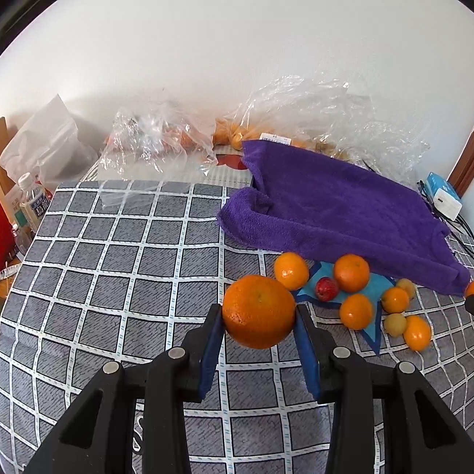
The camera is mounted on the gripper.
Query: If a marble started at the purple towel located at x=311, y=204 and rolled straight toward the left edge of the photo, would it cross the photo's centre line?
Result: Yes
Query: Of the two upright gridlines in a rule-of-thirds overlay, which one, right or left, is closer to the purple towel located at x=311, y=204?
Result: Right
